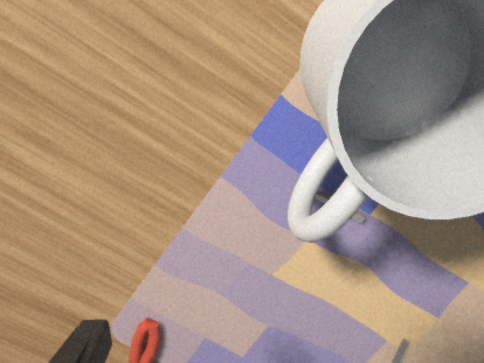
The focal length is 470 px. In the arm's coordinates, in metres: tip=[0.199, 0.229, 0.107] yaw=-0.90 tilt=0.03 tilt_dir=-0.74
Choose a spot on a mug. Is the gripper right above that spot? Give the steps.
Mug: pixel (439, 90)
Spot straight below the gripper: (282, 168)
Offset right in the image ≈ 0.071 m
Offset up in the image ≈ 0.037 m
Image right, in the arm's axes = (cos(yaw), sin(yaw)) = (cos(-0.90), sin(-0.90)) = (0.622, -0.783)
Image up, in the arm's axes = (-sin(yaw), cos(yaw)) = (0.783, 0.622)
Move = offset right × image right + offset up × image up = 0.071 × (0.622, -0.783) + 0.037 × (0.783, 0.622) = (0.073, -0.033) m
Target = tip + move = (0.199, 0.229) + (0.073, -0.033) = (0.272, 0.196) m
Length of the move = √(0.073² + (-0.033)²) = 0.080 m
Lined up (within 0.02 m)? 0.080 ≥ 0.02, so no
